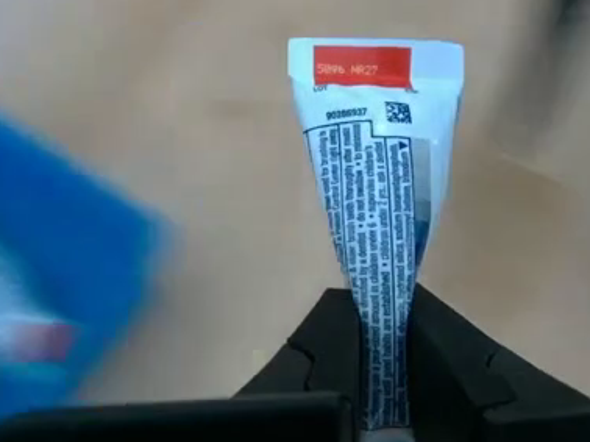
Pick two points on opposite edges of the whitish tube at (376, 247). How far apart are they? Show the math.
Real size ≈ 6.8 cm
Edge pixels: (376, 39), (376, 428)
Size in the image = 428 − 39 = 389 px
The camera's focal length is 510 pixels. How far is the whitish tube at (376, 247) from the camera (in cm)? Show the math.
Distance from the camera = focal length × real size ÷ size in the image = 510 × 6.8 ÷ 389 = 8.9 cm
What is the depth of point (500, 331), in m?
0.19
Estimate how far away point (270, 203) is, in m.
0.21
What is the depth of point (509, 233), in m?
0.21
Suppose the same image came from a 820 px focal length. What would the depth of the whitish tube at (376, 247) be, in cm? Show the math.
Distance from the camera = focal length × real size ÷ size in the image = 820 × 6.8 ÷ 389 = 14.3 cm
